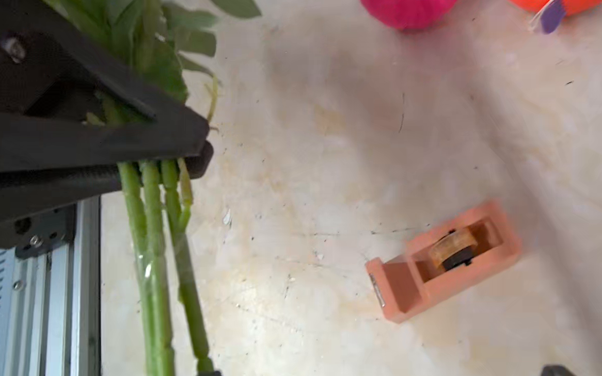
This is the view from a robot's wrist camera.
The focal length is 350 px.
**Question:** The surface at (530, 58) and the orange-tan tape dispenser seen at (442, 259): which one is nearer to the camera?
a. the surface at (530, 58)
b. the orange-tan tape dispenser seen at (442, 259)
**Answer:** b

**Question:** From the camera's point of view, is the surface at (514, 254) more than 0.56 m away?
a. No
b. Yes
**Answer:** a

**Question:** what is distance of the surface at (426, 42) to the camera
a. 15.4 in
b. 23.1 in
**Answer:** a

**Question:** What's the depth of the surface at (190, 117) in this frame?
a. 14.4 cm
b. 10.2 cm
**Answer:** a

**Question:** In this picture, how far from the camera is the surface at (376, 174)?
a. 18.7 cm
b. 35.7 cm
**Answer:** b

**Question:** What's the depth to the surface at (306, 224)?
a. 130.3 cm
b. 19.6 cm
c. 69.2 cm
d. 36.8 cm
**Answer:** d

